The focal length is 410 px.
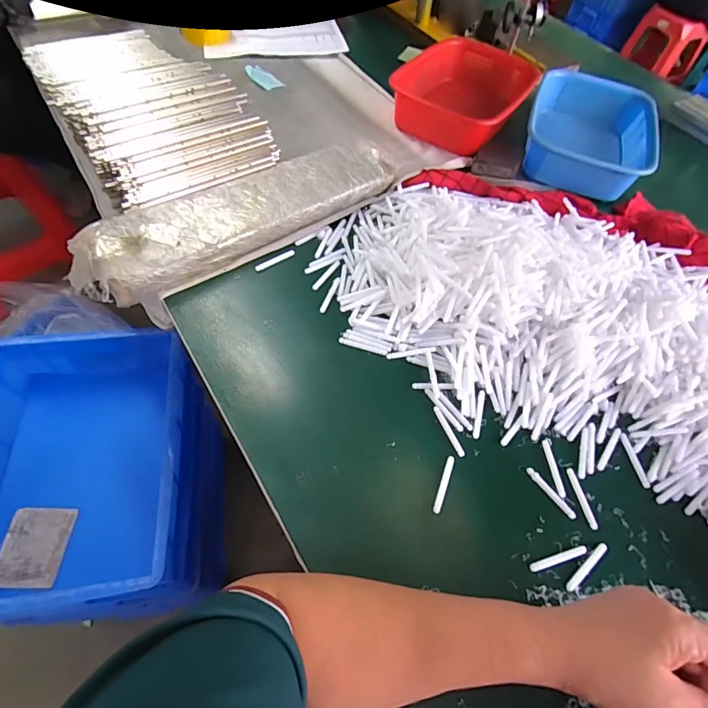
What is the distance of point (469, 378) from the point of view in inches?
18.70

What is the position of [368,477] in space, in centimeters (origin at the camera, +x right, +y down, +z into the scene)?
(1.5, 12.3, 41.3)

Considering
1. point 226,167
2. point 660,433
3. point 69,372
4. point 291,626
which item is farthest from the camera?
point 69,372

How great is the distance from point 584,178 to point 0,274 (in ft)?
4.88

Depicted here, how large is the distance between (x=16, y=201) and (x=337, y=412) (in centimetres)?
122.0

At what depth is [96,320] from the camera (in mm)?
1134

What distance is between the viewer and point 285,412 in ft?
1.45

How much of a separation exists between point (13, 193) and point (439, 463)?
52.55 inches

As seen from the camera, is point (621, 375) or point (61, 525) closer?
point (621, 375)

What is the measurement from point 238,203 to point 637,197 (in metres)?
0.63

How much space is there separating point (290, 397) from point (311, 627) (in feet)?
0.74

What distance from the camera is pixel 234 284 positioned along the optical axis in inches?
20.63

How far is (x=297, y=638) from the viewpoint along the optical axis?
27.6cm

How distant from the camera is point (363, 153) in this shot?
2.074 feet

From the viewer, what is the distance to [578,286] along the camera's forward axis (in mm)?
512

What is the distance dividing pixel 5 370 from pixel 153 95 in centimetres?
50.2

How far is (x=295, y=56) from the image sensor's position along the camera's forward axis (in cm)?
85.3

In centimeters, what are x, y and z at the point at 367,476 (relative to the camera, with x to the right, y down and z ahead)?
(1.3, 12.3, 41.3)

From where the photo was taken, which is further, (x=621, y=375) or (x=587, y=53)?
(x=587, y=53)

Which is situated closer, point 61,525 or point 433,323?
point 433,323

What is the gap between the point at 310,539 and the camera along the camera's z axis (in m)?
0.38

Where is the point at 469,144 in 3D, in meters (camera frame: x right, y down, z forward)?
(0.196, -0.355, 0.699)

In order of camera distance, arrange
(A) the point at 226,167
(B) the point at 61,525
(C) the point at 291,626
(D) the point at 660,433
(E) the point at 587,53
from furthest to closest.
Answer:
(E) the point at 587,53 > (B) the point at 61,525 > (A) the point at 226,167 > (D) the point at 660,433 > (C) the point at 291,626
